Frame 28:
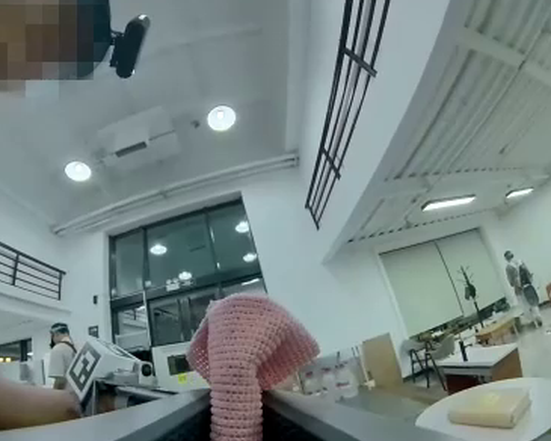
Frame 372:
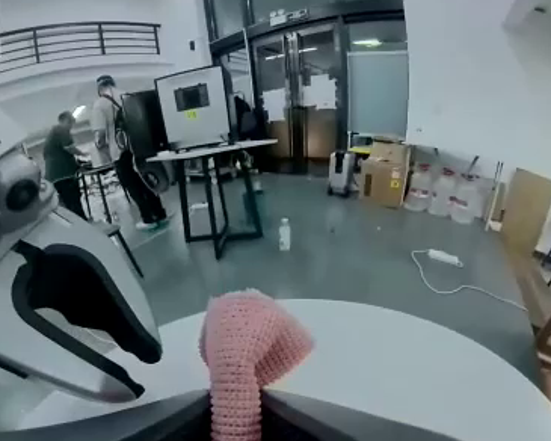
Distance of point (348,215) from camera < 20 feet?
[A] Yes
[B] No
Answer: [A] Yes
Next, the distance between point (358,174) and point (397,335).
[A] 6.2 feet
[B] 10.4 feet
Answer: [B] 10.4 feet
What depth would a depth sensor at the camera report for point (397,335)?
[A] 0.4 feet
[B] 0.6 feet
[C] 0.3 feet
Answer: [B] 0.6 feet
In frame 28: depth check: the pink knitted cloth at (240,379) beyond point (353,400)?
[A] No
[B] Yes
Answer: [A] No
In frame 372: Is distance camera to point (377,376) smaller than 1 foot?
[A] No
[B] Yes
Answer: [B] Yes
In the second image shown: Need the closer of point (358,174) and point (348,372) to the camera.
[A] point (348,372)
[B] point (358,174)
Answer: [A] point (348,372)
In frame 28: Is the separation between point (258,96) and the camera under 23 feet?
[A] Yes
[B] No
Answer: [A] Yes
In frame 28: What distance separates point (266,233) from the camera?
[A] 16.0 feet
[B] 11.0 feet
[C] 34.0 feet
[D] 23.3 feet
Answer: [A] 16.0 feet
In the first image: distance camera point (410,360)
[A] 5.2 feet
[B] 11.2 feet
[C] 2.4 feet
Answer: [B] 11.2 feet
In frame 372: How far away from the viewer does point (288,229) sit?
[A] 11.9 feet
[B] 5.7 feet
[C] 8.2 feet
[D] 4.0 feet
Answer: [B] 5.7 feet
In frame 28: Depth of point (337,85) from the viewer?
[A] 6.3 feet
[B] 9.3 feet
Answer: [B] 9.3 feet
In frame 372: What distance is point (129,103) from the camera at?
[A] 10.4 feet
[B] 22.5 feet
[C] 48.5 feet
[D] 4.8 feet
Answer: [D] 4.8 feet
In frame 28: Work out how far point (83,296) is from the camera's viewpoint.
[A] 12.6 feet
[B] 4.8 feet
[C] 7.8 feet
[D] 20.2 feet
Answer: [A] 12.6 feet
